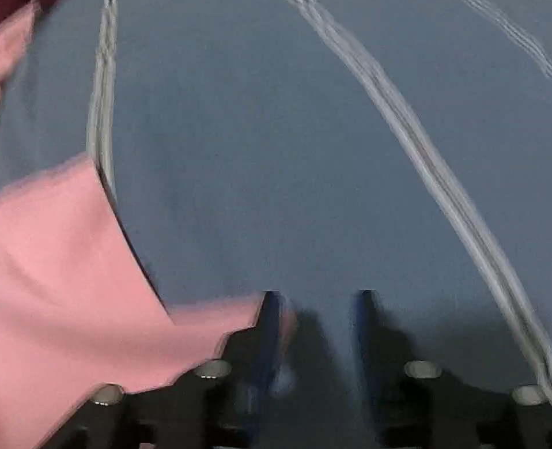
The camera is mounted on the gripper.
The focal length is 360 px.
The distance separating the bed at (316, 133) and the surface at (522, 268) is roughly 128 millimeters.
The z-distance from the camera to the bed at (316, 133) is 186 millimeters.
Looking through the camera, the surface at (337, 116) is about 191 millimeters away.
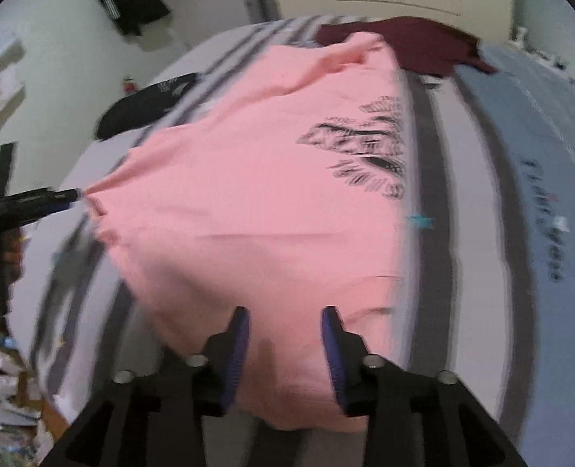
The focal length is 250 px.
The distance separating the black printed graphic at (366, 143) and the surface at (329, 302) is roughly 184 millimeters.
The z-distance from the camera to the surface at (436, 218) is 200 millimeters.
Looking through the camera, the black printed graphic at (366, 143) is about 261 millimeters away.
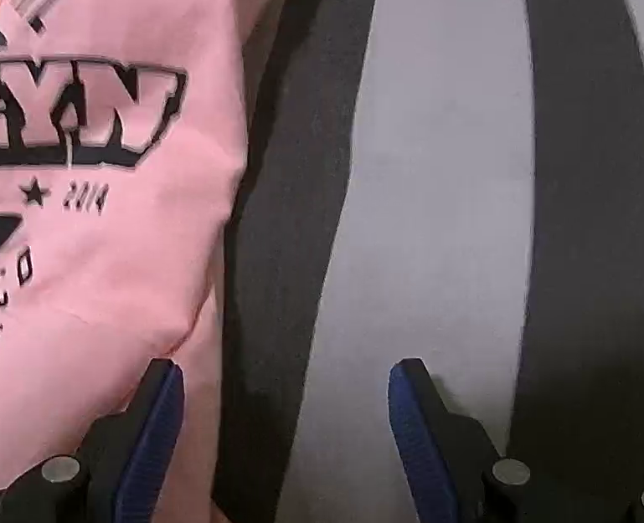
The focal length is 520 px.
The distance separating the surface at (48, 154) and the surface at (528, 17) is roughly 198 millimeters.
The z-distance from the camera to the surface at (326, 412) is 153 millimeters.
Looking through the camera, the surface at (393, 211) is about 169 millimeters away.
